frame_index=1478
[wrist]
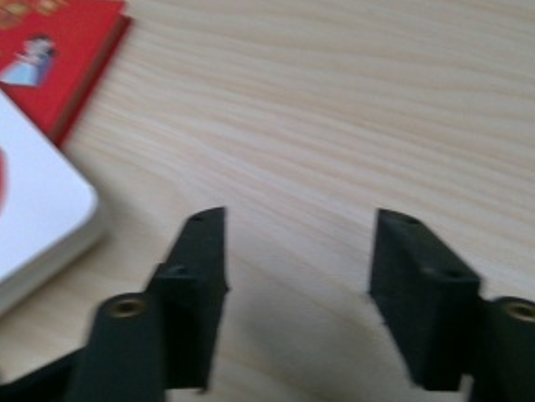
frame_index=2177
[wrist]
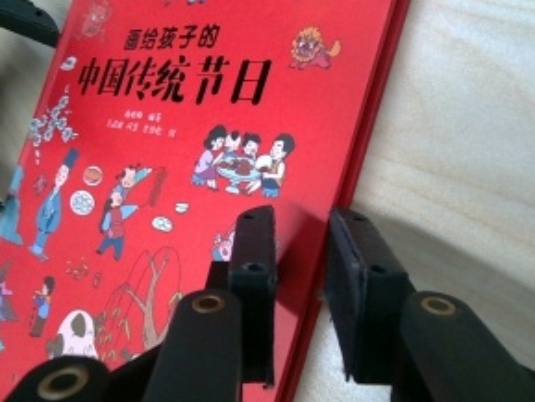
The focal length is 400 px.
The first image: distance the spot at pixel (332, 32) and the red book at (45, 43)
about 4.8 inches
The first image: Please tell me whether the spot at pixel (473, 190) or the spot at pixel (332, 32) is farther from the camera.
the spot at pixel (332, 32)
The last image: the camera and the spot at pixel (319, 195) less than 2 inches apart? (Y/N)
N
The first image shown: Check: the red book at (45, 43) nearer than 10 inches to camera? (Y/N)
Y
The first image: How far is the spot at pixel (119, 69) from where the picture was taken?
about 6.7 inches
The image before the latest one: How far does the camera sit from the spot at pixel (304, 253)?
about 5.0 inches
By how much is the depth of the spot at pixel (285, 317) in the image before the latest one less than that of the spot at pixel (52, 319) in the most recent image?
1.8 inches
